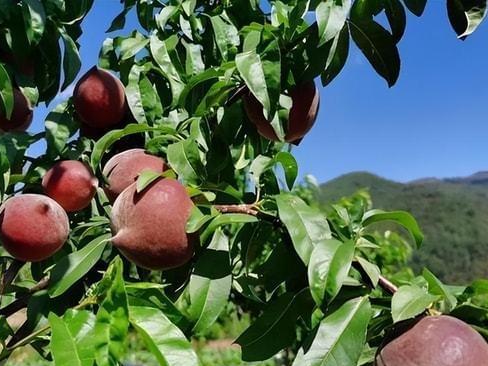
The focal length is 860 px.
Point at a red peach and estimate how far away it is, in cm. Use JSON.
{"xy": [32, 227], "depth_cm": 75.4}
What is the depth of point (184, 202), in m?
0.695
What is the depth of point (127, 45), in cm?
90.3
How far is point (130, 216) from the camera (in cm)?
70.0
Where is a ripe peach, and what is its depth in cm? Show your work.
Pixel: (153, 225)
Opposite edges: (149, 185), (158, 269)
Apparent size = √((158 - 149)² + (269 - 185)²) = 84 px
True size ≈ 6.8 cm
Depth = focal length · true size / apparent size = 860 · 6.8 / 84 = 69.6 cm
